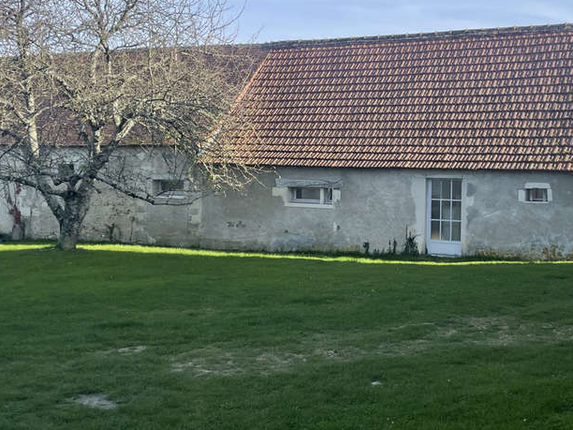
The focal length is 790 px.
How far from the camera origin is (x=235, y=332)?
33.7 ft

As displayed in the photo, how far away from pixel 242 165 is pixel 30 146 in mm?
5213

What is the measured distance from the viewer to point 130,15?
1848 centimetres

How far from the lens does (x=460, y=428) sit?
19.5 ft

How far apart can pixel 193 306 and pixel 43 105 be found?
11.3 meters

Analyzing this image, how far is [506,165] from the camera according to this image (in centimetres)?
1830

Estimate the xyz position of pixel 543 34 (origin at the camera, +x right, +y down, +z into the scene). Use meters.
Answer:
(7.05, -4.95, 20.88)

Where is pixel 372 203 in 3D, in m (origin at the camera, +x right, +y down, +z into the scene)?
(2.20, -0.29, 20.10)

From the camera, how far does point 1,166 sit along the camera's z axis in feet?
66.0

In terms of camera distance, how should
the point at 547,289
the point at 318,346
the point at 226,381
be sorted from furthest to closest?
the point at 547,289, the point at 318,346, the point at 226,381

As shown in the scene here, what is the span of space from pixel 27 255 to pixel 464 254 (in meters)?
10.5

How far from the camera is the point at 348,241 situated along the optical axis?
20.5 m

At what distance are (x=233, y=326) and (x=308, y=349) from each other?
1.72m

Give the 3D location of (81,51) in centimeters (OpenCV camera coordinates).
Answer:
(-482, -386, 1879)

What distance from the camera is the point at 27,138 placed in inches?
730

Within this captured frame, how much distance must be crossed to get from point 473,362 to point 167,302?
5.93 m

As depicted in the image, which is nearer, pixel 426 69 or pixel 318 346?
pixel 318 346

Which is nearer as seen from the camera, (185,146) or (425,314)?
(425,314)

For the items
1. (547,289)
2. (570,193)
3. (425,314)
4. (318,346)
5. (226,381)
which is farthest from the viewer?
(570,193)

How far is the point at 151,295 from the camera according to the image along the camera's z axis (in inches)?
529

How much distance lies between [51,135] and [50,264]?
707 centimetres

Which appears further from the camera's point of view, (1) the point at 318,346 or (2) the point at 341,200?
(2) the point at 341,200

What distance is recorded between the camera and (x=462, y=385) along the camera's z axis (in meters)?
7.23
